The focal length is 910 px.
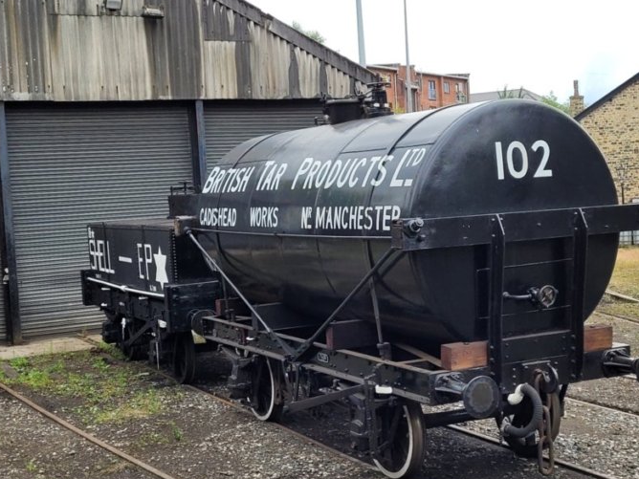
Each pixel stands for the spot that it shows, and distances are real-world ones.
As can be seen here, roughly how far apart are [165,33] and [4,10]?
2.91 metres

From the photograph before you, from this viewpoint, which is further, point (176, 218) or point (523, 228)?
point (176, 218)

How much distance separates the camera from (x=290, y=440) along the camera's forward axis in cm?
944

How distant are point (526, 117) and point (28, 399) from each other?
7.93 m

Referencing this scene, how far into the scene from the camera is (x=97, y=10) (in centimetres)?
1727

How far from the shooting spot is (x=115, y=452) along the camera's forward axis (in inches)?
365

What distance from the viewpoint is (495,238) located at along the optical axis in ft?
23.5

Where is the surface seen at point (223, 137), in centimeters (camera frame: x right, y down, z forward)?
(-197, -210, 1895)

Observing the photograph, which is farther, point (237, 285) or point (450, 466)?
point (237, 285)

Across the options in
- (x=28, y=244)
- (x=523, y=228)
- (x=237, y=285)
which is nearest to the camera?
(x=523, y=228)

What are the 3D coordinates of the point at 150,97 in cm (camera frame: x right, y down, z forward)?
(-324, -272, 1778)

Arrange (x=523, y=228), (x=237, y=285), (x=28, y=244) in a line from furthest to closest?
(x=28, y=244) → (x=237, y=285) → (x=523, y=228)

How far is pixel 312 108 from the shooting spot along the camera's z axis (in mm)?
19425

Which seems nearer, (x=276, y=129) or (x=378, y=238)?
(x=378, y=238)

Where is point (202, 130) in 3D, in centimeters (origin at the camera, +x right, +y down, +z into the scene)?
(-234, -217, 1842)

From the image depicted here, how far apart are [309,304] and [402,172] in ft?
7.63

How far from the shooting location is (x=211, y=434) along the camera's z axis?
9.90 metres

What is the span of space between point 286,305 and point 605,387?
438 cm

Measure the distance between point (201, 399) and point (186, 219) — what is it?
233 cm

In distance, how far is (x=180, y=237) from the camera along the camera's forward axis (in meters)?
12.0

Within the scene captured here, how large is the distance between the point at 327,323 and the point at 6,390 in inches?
257

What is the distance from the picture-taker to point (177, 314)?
1168cm

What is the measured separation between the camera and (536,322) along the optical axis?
300 inches
